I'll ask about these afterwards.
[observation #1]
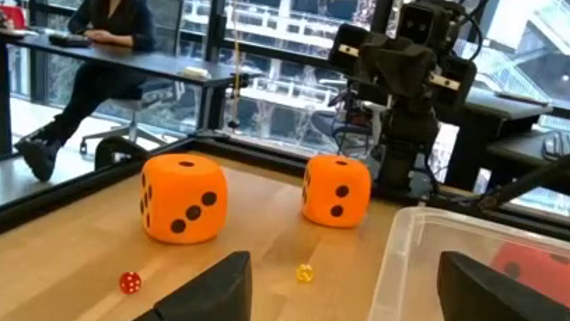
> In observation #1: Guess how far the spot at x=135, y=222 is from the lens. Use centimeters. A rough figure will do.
48
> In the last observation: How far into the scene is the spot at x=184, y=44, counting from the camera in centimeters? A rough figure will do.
288
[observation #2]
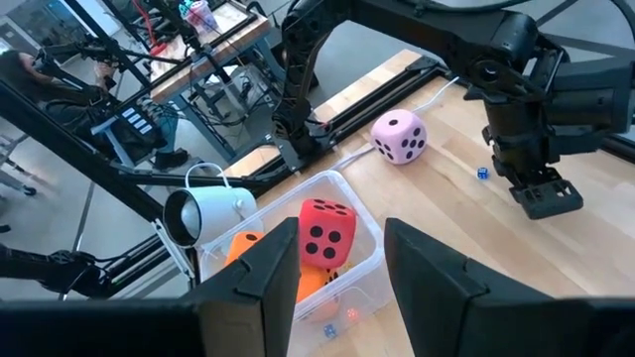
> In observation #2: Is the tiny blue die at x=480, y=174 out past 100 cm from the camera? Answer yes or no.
no
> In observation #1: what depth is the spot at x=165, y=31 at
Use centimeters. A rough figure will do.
272
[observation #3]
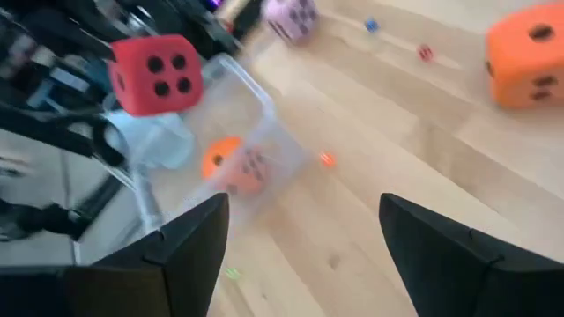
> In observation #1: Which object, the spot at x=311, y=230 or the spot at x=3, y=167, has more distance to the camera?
spot at x=3, y=167
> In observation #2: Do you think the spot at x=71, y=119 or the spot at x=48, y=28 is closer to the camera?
spot at x=71, y=119
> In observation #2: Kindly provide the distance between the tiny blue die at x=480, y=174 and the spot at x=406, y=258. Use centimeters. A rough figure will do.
53
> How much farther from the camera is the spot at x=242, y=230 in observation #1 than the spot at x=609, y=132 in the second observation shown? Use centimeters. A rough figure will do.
15
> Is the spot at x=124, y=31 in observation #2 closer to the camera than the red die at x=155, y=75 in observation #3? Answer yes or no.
no
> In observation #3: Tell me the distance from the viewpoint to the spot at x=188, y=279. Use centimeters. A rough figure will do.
7
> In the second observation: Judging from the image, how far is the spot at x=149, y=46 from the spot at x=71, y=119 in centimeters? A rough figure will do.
78
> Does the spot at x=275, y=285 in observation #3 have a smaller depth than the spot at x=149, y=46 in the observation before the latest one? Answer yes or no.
yes
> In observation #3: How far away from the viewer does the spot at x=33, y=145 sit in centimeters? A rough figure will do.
386
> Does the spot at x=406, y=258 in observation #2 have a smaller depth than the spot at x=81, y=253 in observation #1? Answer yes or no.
yes
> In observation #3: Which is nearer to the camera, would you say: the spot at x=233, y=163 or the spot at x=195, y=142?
spot at x=233, y=163
